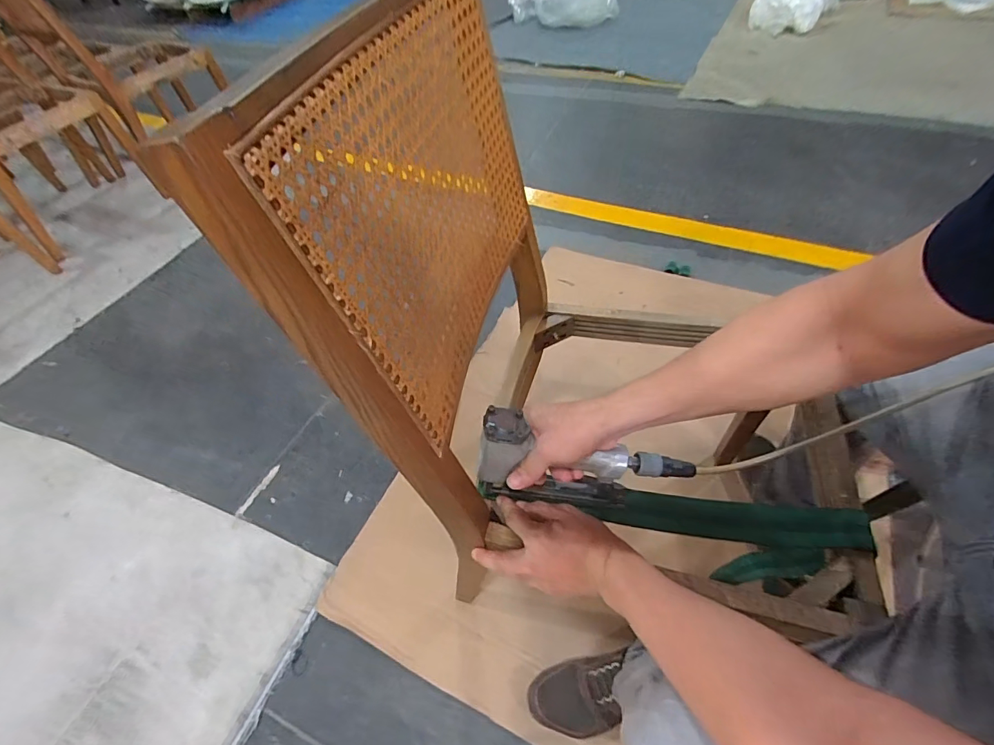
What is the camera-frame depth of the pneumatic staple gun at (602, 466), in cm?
51.7
